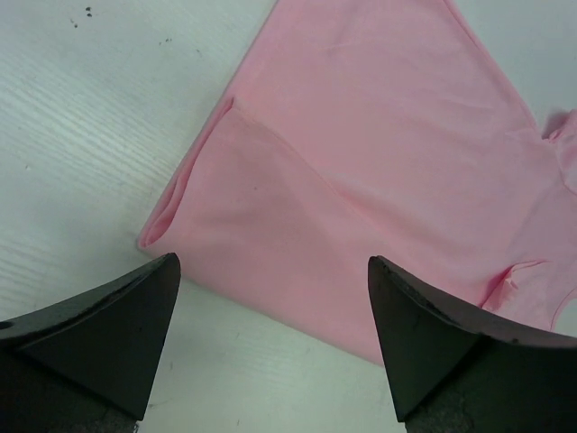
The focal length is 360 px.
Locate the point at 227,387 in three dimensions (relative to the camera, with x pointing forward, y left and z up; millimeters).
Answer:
(250, 42, -118)

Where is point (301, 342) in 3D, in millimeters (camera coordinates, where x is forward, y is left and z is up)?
(281, -12, -97)

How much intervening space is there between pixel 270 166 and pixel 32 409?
206 mm

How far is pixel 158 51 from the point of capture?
0.210 metres

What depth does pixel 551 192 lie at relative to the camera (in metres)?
0.476

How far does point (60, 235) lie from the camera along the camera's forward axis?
0.628ft

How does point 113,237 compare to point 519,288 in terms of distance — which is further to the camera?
point 519,288

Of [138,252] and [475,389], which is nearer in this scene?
[475,389]

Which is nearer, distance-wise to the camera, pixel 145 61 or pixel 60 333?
pixel 60 333

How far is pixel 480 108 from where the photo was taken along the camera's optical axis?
14.96 inches

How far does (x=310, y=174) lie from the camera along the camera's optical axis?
10.75 inches

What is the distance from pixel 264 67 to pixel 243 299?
6.42 inches

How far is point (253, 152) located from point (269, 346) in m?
0.143

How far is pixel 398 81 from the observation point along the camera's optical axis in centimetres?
31.3

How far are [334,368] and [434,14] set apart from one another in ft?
1.103

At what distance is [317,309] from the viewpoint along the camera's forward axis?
0.287 meters

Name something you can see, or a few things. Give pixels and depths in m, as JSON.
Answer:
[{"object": "pink t-shirt", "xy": [379, 162], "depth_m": 0.309}]

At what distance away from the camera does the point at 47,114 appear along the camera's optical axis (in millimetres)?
184
